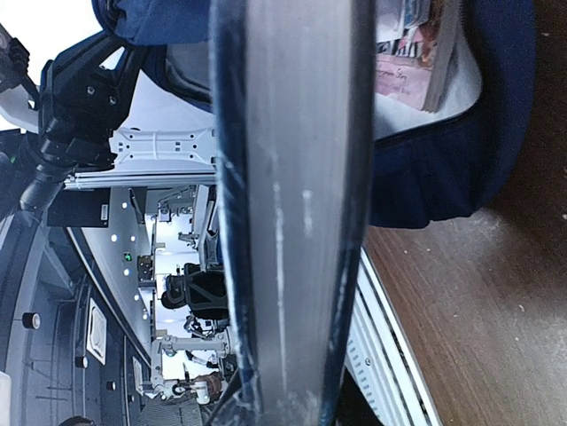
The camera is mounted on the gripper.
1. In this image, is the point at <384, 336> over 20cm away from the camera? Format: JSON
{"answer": true}
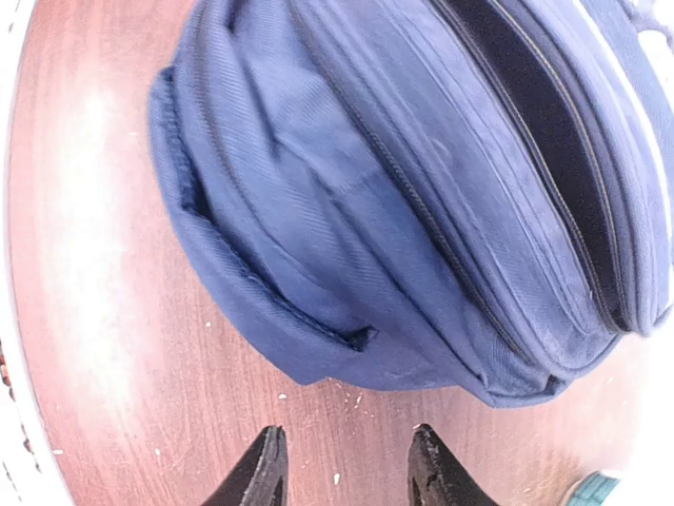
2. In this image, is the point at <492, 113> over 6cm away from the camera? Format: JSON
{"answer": true}
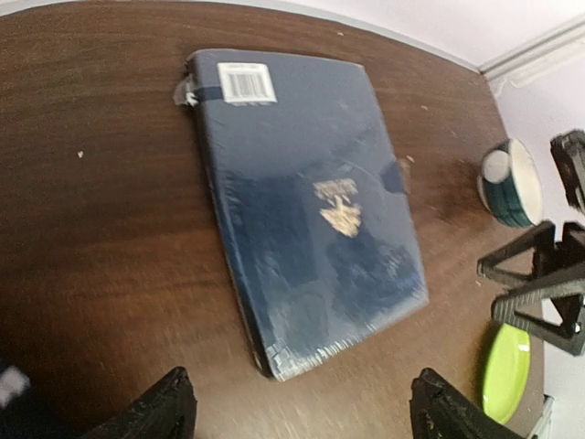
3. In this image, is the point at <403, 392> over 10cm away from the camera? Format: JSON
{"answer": true}
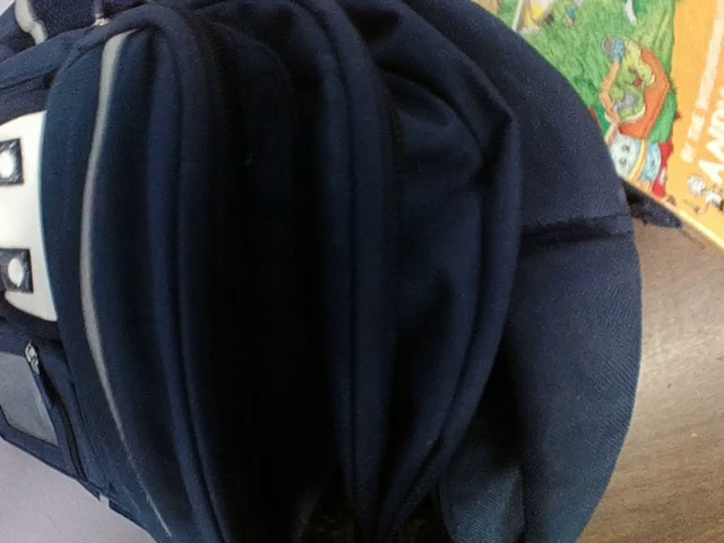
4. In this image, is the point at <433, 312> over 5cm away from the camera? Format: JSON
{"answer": true}
